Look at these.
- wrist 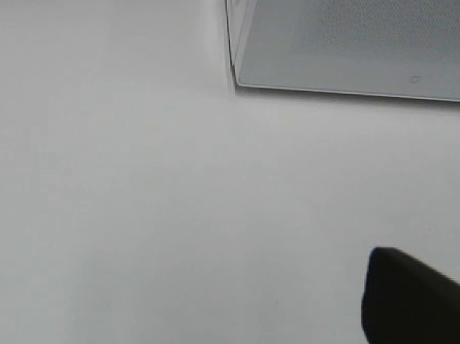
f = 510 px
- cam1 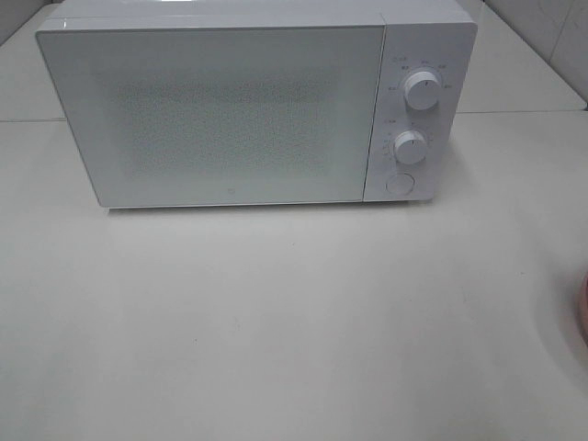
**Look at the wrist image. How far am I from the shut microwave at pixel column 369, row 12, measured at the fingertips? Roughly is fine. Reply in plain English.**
The straight-line distance between the gripper tips and the shut microwave at pixel column 369, row 12 is 41 cm.

